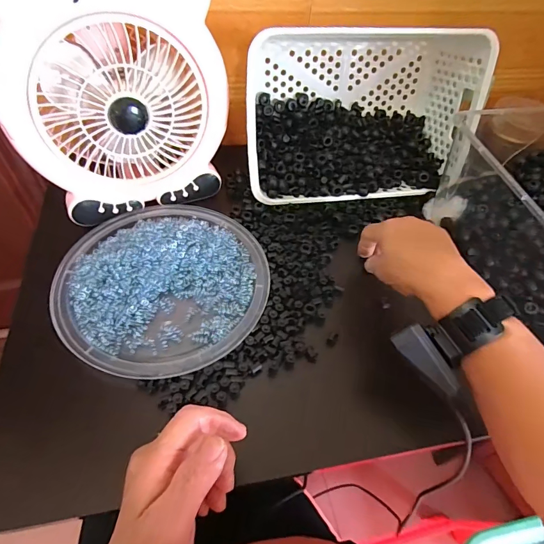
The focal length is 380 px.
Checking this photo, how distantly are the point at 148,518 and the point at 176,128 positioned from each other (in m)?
0.404

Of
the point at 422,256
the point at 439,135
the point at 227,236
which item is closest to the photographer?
the point at 422,256

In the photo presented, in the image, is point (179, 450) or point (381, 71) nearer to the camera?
point (179, 450)

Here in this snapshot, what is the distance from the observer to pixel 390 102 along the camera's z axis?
1.930ft

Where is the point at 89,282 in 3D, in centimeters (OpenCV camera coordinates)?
(-20.7, 1.2, 42.8)

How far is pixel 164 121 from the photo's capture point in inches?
17.62

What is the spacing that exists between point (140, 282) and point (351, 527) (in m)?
0.832

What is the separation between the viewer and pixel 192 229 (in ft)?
1.543

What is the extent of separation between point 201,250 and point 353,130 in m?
0.303

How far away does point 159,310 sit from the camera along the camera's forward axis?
0.423m

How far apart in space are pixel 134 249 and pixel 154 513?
0.293 m

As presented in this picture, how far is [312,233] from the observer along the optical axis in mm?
505

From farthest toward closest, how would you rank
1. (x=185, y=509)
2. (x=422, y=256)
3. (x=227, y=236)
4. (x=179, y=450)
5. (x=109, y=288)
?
(x=227, y=236) > (x=109, y=288) > (x=422, y=256) > (x=179, y=450) > (x=185, y=509)

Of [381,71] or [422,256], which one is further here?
[381,71]

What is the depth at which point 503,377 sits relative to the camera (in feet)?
1.037

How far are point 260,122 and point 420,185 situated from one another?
0.836ft

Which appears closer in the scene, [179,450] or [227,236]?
[179,450]

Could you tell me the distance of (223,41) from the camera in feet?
1.620

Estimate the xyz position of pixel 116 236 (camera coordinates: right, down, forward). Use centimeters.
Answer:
(-19.1, -4.3, 46.3)

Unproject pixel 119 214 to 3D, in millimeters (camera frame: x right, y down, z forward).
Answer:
(-198, -75, 492)

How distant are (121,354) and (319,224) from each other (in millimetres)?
294

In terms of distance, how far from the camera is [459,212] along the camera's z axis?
1.743 ft

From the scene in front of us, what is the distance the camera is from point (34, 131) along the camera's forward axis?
0.408 meters
